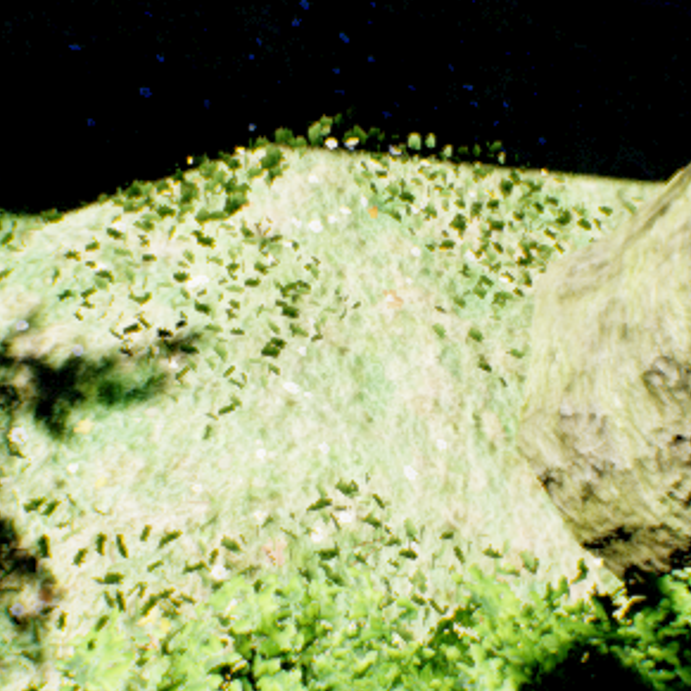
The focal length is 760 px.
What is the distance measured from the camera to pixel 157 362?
163 inches

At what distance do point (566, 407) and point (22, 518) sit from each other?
9.87ft

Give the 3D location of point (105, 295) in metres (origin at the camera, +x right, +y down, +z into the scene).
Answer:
(-1.35, -0.27, 4.37)

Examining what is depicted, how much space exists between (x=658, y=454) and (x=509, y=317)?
1561mm

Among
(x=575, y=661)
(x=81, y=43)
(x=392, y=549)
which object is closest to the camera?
(x=575, y=661)

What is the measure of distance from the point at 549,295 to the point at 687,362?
57.0 inches

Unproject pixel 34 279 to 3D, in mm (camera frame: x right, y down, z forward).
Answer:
(-1780, -373, 4453)

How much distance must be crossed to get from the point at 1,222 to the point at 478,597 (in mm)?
3657

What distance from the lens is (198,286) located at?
4294 millimetres

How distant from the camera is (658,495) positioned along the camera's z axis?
3.91 meters

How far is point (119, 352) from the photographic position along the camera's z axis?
4179 millimetres

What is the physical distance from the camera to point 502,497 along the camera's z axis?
4.30 metres

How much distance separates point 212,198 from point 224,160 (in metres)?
0.43

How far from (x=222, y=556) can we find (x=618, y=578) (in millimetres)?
2283

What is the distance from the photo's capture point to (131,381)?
4.09 meters

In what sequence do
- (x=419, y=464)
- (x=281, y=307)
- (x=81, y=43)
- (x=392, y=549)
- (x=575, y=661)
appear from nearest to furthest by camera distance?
(x=575, y=661), (x=392, y=549), (x=419, y=464), (x=281, y=307), (x=81, y=43)

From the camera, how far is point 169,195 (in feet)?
15.9

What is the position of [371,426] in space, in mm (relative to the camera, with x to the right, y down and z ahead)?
(151, 460, 4251)

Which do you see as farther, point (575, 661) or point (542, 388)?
point (542, 388)

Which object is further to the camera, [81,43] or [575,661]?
[81,43]

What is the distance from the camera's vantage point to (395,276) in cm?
500

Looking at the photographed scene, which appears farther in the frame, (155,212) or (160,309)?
(155,212)

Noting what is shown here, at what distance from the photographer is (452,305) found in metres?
5.04
